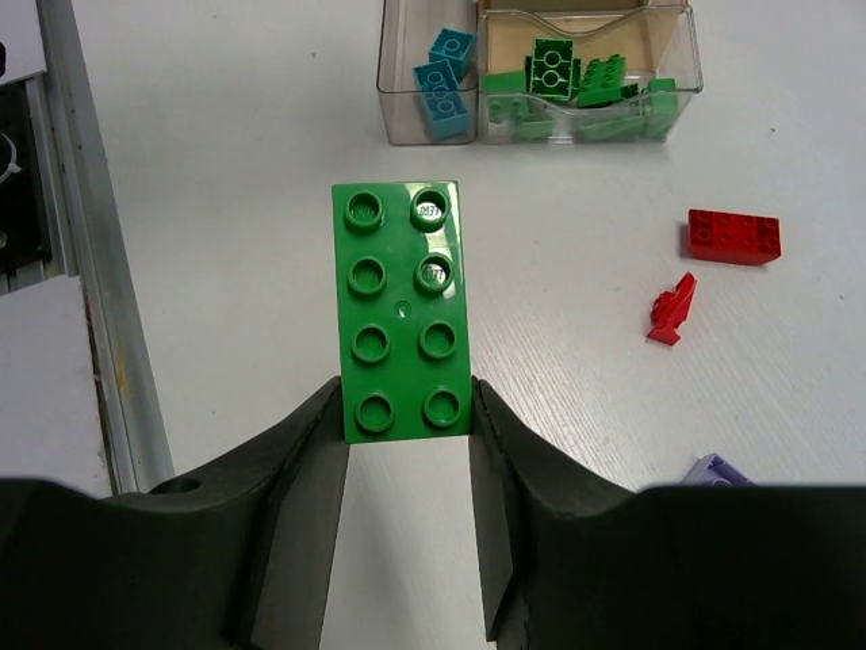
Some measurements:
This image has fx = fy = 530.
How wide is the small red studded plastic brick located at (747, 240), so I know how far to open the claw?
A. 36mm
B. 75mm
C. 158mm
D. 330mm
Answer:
A
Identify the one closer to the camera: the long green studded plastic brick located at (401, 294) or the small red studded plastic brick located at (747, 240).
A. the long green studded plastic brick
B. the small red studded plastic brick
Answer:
A
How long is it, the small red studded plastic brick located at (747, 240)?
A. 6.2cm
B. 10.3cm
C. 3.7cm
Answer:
A
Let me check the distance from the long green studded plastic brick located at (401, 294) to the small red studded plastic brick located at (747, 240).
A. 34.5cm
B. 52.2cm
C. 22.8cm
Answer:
A
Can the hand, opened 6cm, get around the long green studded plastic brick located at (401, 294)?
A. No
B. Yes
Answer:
B
